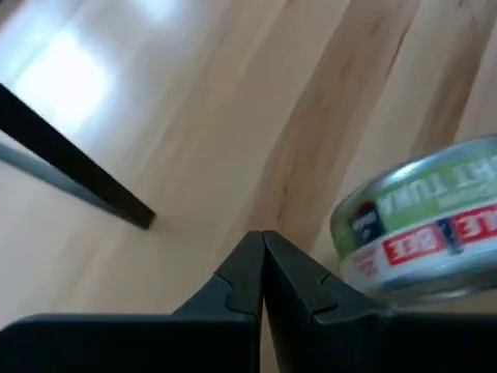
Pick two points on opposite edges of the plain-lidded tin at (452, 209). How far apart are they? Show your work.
Actual span ≈ 4.1 cm
Endpoints: (440, 151), (470, 291)
Span in pixels = √((470 - 440)² + (291 - 151)²) = 143 px
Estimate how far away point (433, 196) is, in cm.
9.2
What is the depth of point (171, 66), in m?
0.244
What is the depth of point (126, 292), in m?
0.182
